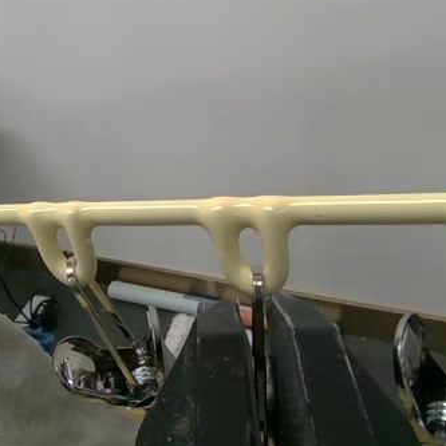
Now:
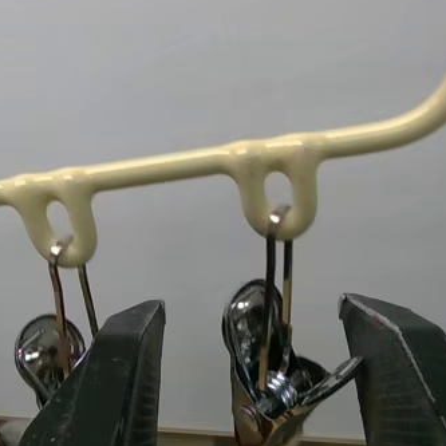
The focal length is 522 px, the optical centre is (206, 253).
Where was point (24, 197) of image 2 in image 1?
moved
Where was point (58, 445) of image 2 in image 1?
on the gripper
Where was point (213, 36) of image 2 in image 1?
out of view
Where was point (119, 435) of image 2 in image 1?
on the gripper
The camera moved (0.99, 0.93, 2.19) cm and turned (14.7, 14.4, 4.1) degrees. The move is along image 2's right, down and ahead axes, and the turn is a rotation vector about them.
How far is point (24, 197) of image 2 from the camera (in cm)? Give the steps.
Match in image 1: it moved, so can't triangulate
Estimated depth ≈ 11.9 cm
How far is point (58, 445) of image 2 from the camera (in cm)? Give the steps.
Match in image 1: it moves with the camera, so can't triangulate
Estimated depth ≈ 6.3 cm
